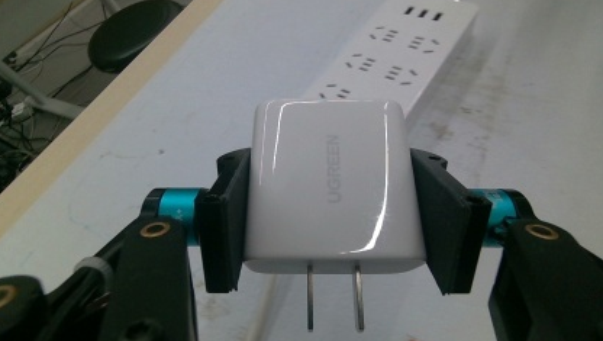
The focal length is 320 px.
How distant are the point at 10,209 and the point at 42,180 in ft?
0.13

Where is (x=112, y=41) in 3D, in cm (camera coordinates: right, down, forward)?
(-54.0, -36.9, 88.9)

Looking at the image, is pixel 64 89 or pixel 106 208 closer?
pixel 106 208

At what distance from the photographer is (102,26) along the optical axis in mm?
948

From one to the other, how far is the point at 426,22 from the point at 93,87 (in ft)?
5.62

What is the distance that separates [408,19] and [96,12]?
2316 millimetres

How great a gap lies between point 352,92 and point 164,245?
22.5 centimetres

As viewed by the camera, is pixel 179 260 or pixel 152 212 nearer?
pixel 179 260

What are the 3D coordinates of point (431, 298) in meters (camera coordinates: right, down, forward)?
(0.081, 0.080, 0.197)

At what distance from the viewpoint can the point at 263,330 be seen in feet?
0.67

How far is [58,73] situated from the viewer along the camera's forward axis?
1.67 meters

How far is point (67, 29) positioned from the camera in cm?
190.6

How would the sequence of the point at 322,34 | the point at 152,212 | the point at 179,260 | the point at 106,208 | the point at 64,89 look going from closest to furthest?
the point at 179,260 → the point at 152,212 → the point at 106,208 → the point at 322,34 → the point at 64,89

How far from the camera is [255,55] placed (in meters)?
0.36

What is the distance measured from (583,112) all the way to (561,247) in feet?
0.83

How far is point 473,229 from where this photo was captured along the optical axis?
7.0cm

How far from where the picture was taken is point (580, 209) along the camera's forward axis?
20.8cm

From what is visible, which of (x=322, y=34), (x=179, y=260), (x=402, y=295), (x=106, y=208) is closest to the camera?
(x=179, y=260)

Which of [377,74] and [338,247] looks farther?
[377,74]

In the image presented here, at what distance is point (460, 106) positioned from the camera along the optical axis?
26.9cm

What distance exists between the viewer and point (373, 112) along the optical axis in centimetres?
10.2

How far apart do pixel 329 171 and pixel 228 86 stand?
0.905 ft

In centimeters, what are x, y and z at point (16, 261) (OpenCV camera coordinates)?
(-24.9, 8.0, 27.3)
